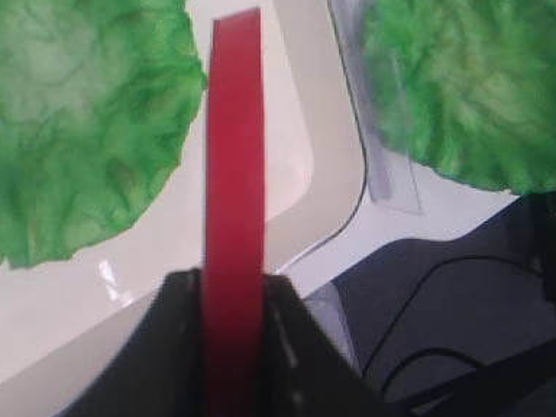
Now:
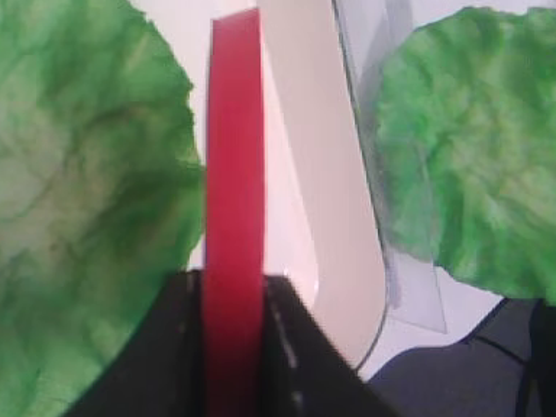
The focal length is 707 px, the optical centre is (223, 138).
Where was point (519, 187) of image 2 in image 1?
[483, 91]
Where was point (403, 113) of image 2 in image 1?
[389, 31]
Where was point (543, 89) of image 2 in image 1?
[495, 5]
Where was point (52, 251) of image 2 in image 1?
[84, 109]
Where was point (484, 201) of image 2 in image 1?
[458, 106]
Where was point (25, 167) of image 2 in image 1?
[64, 49]
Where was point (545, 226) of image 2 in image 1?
[505, 125]
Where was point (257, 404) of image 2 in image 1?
on the gripper
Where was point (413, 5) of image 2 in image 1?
out of view
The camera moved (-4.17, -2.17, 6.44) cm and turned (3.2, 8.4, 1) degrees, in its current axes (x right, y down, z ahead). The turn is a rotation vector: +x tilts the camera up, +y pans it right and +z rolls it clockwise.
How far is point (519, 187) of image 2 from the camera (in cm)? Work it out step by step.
Match in image 1: (483, 91)
Lens distortion: small
Without the rotation = (483, 91) rotated by (-3.2, -8.4, -1) degrees = (370, 128)
Parallax in x = 370 - 519 = -149 px
Pixels from centre = 370 - 223 = 147 px
Depth = (focal length * move right - pixels from centre * move ahead) / parallax = (707 * (-4.17) - 147 * 6.44) / (-149) = (-2948.19 - 946.68) / (-149) = -3894.87 / (-149) = 26.1 cm
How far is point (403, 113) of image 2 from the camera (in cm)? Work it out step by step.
Match in image 1: (389, 31)
Lens distortion: small
Without the rotation = (389, 31) rotated by (-3.2, -8.4, -1) degrees = (280, 71)
Parallax in x = 280 - 403 = -123 px
Pixels from centre = 280 - 223 = 57 px
Depth = (focal length * move right - pixels from centre * move ahead) / parallax = (707 * (-4.17) - 57 * 6.44) / (-123) = (-2948.19 - 367.08) / (-123) = -3315.27 / (-123) = 27.0 cm
